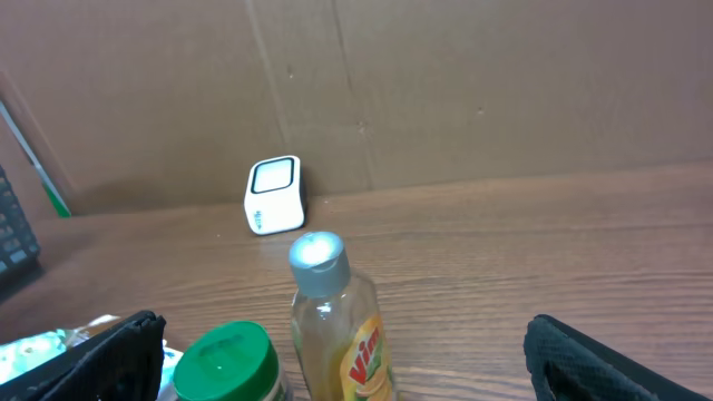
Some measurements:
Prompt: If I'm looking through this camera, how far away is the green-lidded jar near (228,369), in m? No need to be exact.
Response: 0.23

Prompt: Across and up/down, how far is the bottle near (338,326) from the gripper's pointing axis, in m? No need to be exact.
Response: left 0.01, down 0.07

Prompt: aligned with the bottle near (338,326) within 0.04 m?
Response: No.

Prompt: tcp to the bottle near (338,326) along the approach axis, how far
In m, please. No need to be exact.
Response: 0.08

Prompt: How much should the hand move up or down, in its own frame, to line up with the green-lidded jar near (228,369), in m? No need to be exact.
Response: down 0.13

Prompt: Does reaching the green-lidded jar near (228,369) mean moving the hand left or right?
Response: left

